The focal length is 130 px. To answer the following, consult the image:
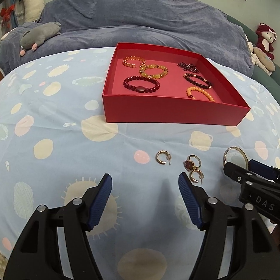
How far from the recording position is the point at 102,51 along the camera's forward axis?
1.141 feet

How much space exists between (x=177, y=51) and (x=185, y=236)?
402 millimetres

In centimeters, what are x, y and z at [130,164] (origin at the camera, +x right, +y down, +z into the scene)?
(-1.1, 2.9, 15.2)

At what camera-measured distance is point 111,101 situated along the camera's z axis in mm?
150

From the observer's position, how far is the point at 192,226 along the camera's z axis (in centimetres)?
11.6

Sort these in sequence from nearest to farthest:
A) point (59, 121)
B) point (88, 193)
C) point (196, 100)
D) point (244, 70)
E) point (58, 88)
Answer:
point (88, 193)
point (196, 100)
point (59, 121)
point (58, 88)
point (244, 70)

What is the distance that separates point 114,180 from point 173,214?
75mm

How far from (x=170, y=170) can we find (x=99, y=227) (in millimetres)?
104

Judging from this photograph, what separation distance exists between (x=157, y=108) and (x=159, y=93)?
0.272ft

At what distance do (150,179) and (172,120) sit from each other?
3.62 inches

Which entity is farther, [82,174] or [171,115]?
[171,115]

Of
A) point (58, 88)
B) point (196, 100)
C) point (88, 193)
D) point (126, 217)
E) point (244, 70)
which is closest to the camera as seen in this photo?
point (88, 193)

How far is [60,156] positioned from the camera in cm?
14.7

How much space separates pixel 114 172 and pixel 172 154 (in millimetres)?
75

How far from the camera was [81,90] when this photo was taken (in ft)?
0.729

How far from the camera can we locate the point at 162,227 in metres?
0.115

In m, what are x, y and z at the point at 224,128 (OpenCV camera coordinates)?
(0.149, -0.020, 0.200)

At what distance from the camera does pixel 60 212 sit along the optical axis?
6.7cm

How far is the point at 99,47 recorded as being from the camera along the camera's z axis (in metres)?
0.655

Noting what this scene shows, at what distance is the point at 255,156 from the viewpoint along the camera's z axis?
0.174m

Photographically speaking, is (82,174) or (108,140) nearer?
(82,174)

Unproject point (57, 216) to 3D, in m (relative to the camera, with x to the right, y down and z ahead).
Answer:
(-0.053, 0.049, 0.062)

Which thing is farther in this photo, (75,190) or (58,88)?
(58,88)
